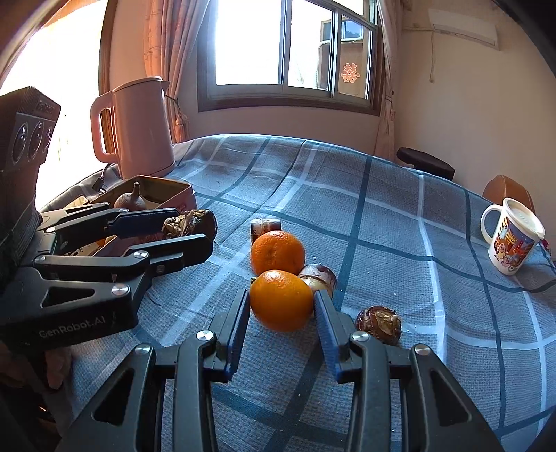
If the arm must grab whichever item is horizontally nearer the left edge of the image, which does it take, the pink kettle near (136, 104) or the big orange near (280, 297)?
A: the pink kettle
B: the big orange
-> A
Would a robot that believes the pink kettle near (136, 104) is further left than the big orange near (280, 297) in this view be mistaken?
A: yes
B: no
-> B
With fake shallow focus locked on the nearest part of the scene, which of the pink kettle near (136, 104) or the big orange near (280, 297) would look softer?
A: the pink kettle
B: the big orange
-> A
If each object's y is its pixel distance from the top edge of the image, which is nearer zero, the pink kettle near (136, 104) or the big orange near (280, 297)?
A: the big orange
B: the pink kettle
-> B
